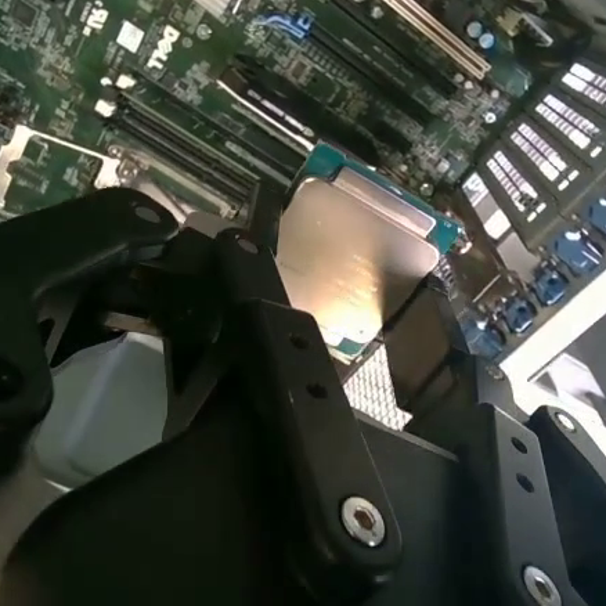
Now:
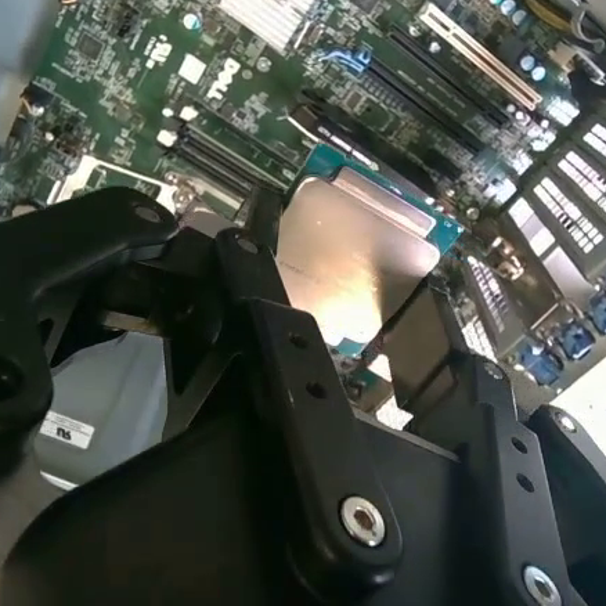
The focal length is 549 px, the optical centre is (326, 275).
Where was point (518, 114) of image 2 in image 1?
[466, 83]
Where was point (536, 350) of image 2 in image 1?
[480, 325]
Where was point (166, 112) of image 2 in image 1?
[104, 81]
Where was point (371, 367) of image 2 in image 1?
hidden
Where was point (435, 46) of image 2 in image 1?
[377, 11]
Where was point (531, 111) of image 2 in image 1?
[481, 80]
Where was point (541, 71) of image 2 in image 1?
[490, 38]
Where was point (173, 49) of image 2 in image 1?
[110, 15]
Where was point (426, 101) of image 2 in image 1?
[373, 71]
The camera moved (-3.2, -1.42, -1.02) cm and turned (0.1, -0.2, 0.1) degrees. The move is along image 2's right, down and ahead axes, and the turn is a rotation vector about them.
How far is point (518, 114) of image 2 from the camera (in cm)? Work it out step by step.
Match in image 1: (466, 83)
Lens distortion: small
With the camera's turn undone = (466, 83) rotated by (-0.1, 0.2, -0.1) degrees = (468, 84)
Disparity in x = 468 - 518 = -50 px
Pixels from centre = 468 - 326 = 142 px
Depth = (focal length * move right - pixels from centre * move ahead) / disparity = (549 * (-3.2) - 142 * (-1.02)) / (-50) = (-1756.8 - (-144.84)) / (-50) = -1611.96 / (-50) = 32.2 cm
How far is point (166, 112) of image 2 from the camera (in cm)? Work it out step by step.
Match in image 1: (104, 81)
Lens distortion: small
With the camera's turn undone = (104, 81) rotated by (-0.1, 0.2, -0.1) degrees = (106, 83)
Disparity in x = 106 - 166 = -60 px
Pixels from centre = 106 - 326 = -220 px
Depth = (focal length * move right - pixels from centre * move ahead) / disparity = (549 * (-3.2) - (-220) * (-1.02)) / (-60) = (-1756.8 - 224.4) / (-60) = -1981.2 / (-60) = 33.0 cm
